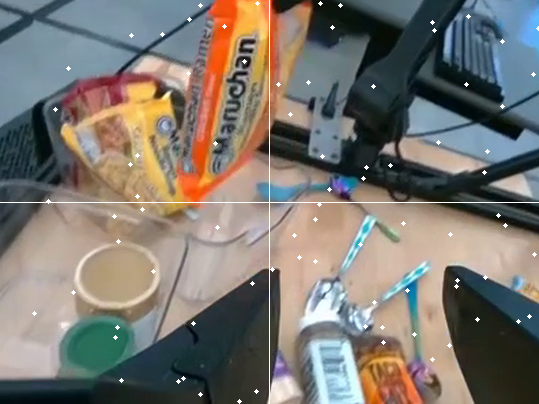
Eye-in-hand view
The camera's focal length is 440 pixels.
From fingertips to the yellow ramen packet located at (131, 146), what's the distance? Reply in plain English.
About 40.2 cm from the yellow ramen packet located at (131, 146).
